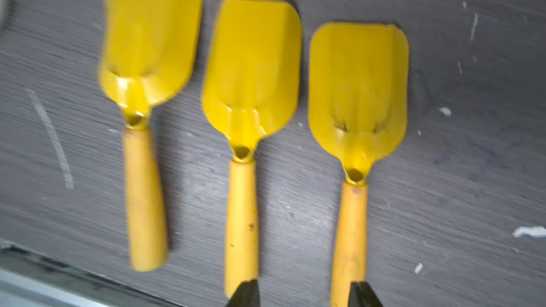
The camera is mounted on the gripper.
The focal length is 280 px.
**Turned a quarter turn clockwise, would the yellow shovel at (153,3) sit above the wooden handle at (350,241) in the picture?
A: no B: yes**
B: yes

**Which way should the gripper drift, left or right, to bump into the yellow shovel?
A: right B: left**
B: left

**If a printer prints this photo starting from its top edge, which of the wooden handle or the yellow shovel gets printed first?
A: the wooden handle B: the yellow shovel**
B: the yellow shovel

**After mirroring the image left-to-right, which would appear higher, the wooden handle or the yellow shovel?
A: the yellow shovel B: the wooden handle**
A: the yellow shovel

